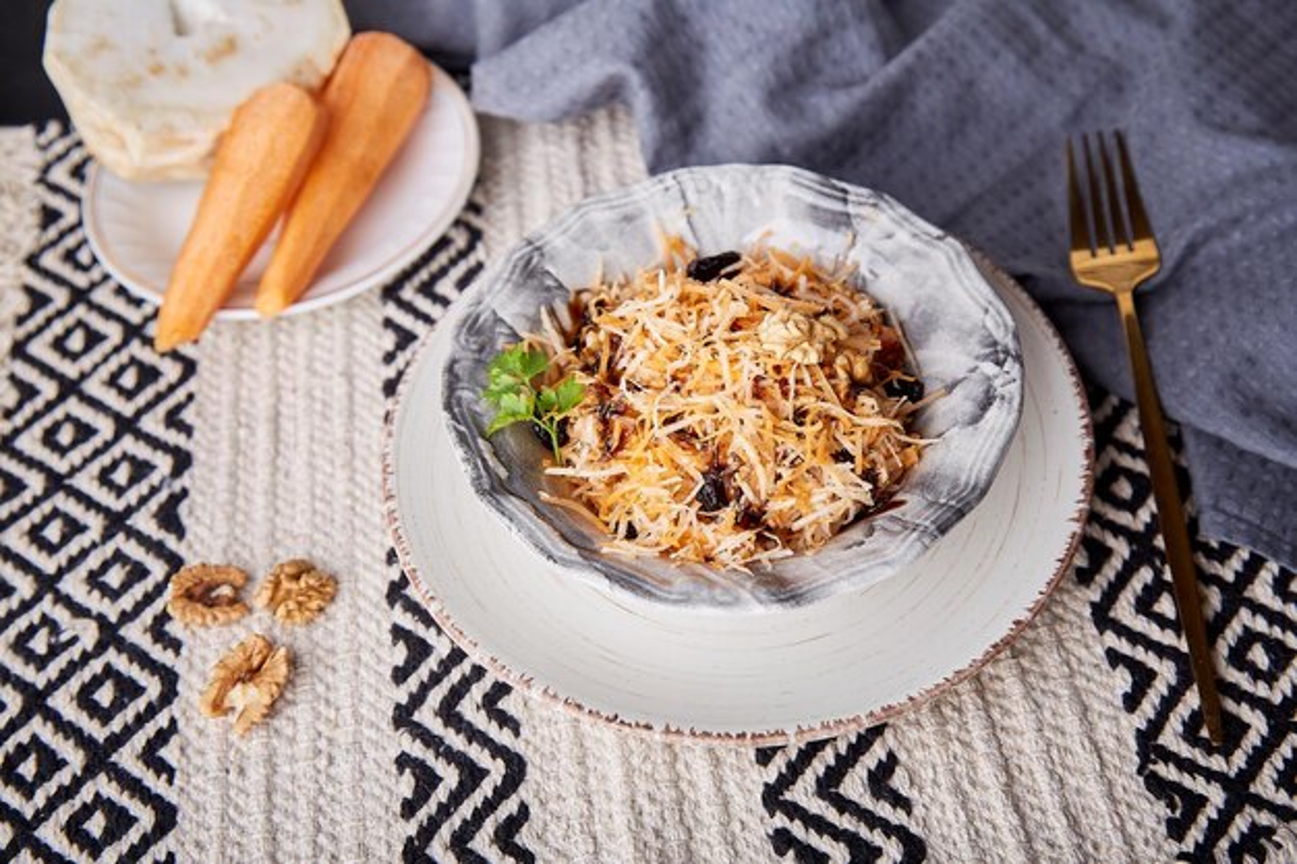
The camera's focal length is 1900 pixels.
- How far does the camera sit from the marble bowl at 719,224?
(a) 128.3 cm
(b) 32.8 cm
(c) 51.7 cm
(d) 81.5 cm
- c
- distance camera the carrot at 347,156
(a) 19.8 cm
(b) 34.0 cm
(c) 58.5 cm
(d) 11.5 cm
- c
- depth from camera for the walnut piece at 247,682
(a) 49.5 cm
(b) 86.5 cm
(c) 28.3 cm
(d) 151.2 cm
- a
- Let me know the depth of the gold fork at 1117,274.
(a) 53.9 cm
(b) 33.1 cm
- a
- At what distance from the camera does the white ceramic plate at 744,647 appear?
(a) 28.3 cm
(b) 16.9 cm
(c) 10.1 cm
(d) 47.4 cm
- d
- What's the z-distance of the parsley garnish at 527,396 from the camera?
(a) 47.1 cm
(b) 23.6 cm
- a
- Point 187,50 and point 643,659: which of them is farther from the lens?
(a) point 643,659
(b) point 187,50
- b
- Work out how far point 353,419 is from the camera's viewpoint.
(a) 105.0 cm
(b) 380.1 cm
(c) 199.8 cm
(d) 55.2 cm
- d
